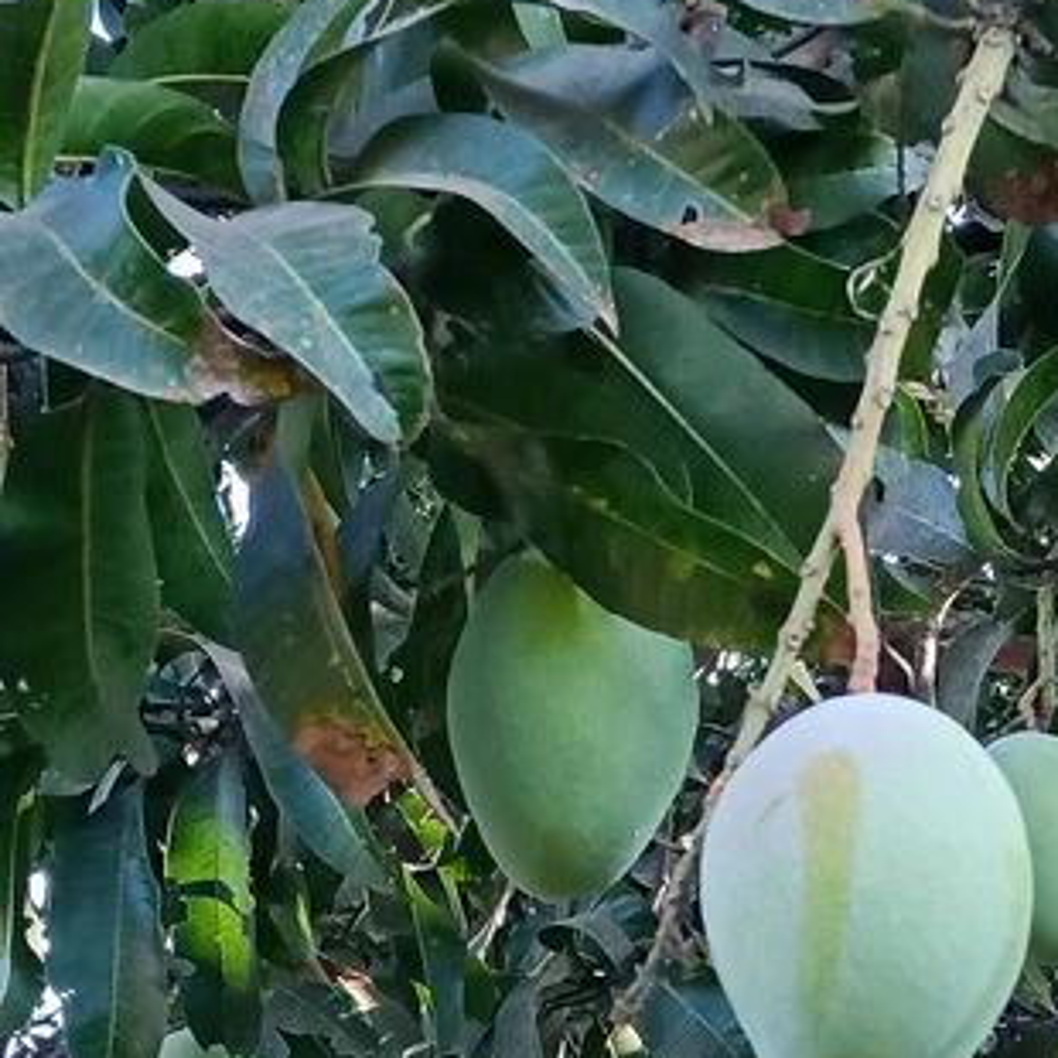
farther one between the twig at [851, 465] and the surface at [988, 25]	The surface at [988, 25].
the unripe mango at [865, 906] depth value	84 cm.
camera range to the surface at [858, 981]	85 cm.
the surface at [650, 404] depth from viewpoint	97 cm.
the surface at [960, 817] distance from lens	86 cm.
